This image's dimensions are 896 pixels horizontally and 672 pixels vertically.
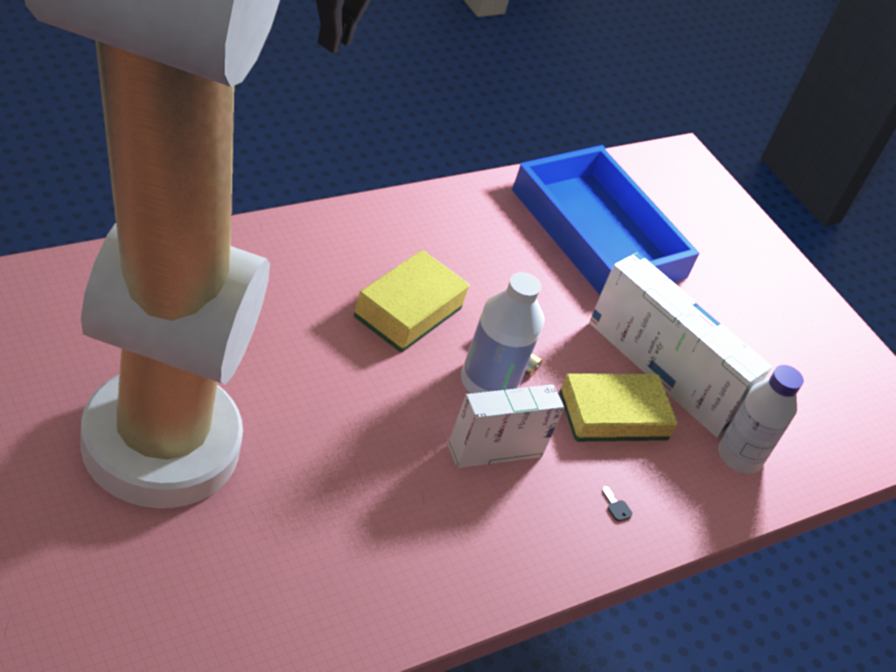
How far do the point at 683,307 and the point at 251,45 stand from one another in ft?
2.290

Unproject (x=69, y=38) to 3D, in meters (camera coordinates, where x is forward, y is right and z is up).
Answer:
(2.829, -0.808, 0.634)

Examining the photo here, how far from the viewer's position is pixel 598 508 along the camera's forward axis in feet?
4.112

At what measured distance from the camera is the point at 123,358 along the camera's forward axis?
107.7cm

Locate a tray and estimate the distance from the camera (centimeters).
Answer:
(601, 215), 155.6 centimeters

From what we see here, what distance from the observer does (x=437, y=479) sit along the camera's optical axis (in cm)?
123.4

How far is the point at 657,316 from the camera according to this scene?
1.349m

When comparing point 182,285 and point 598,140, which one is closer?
point 182,285

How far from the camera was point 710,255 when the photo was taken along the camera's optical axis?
1557mm

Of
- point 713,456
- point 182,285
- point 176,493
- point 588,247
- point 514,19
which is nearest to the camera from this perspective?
point 182,285

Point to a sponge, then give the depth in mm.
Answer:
(617,408), 1311 mm

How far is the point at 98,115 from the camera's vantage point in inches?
105.49

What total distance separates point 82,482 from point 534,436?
1.350 feet

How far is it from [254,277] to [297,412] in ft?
0.845

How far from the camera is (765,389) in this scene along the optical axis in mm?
1270

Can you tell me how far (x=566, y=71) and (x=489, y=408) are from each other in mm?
2106

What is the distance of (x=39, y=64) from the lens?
108.19 inches

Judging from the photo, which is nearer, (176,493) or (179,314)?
(179,314)

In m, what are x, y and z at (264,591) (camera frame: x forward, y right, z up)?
(1.110, -0.154, -0.214)
